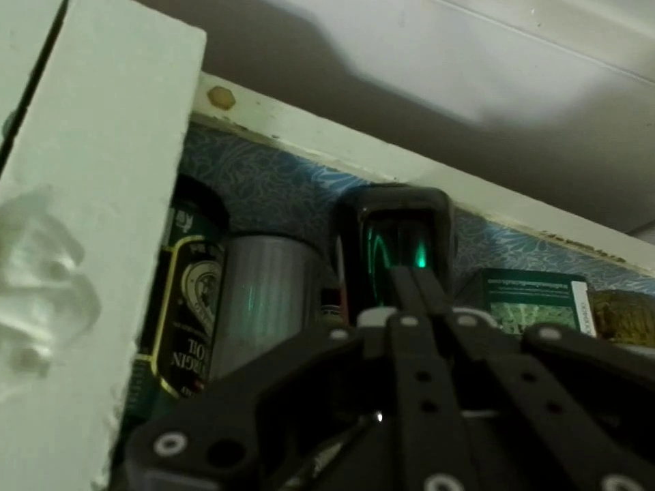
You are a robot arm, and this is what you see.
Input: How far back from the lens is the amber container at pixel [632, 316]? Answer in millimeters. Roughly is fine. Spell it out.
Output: Three hundred thirty millimetres
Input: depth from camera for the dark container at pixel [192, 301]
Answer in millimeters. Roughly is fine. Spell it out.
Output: Two hundred seventeen millimetres
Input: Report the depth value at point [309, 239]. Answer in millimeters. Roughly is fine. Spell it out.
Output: Two hundred ninety-two millimetres
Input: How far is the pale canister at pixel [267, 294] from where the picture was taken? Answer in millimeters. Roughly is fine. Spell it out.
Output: Two hundred seventy-four millimetres
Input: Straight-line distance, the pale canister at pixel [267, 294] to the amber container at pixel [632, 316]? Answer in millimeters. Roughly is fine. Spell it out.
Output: Two hundred thirty-eight millimetres
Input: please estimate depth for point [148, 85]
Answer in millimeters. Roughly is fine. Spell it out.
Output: One hundred seventy millimetres
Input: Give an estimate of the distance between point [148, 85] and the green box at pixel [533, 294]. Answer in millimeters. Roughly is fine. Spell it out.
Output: Two hundred fifty millimetres
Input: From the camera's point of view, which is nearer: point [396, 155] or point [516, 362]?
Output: Point [516, 362]
